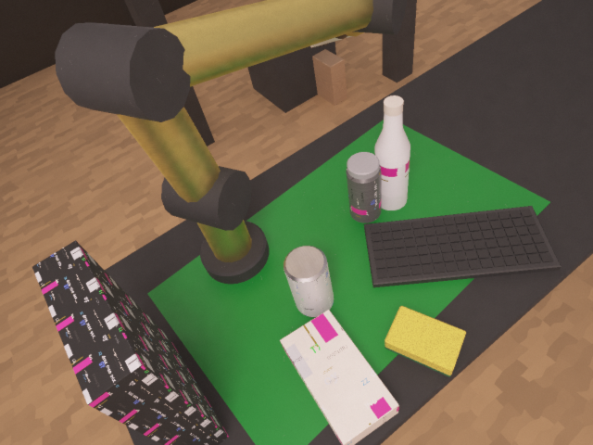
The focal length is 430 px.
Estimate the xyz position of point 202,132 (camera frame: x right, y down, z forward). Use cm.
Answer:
(-49.4, -47.4, 224.9)

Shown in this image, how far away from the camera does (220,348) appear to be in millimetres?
708

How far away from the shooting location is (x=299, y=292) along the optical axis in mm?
652

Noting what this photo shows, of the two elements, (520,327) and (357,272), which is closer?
(357,272)

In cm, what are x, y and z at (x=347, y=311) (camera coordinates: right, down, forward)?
(8.6, 14.9, 71.2)

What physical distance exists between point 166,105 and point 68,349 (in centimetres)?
27.2

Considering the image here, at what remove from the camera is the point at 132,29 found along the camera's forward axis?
0.437 metres

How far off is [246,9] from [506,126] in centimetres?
64.0

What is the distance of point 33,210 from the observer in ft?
7.303

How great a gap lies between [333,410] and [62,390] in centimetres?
140.5

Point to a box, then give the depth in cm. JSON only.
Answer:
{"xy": [123, 354], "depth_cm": 40.5}

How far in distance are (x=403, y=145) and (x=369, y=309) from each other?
0.278m

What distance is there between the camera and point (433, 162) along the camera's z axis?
2.914 feet

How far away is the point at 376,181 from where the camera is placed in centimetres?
73.4

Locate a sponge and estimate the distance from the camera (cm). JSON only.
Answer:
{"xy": [424, 340], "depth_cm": 63.3}

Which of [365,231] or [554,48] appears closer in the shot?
[365,231]

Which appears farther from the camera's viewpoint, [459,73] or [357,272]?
[459,73]

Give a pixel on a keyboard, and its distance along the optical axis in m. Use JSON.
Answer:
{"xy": [459, 247], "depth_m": 0.736}

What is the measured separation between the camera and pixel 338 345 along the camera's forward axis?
0.639 metres

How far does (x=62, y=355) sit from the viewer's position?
1675 mm
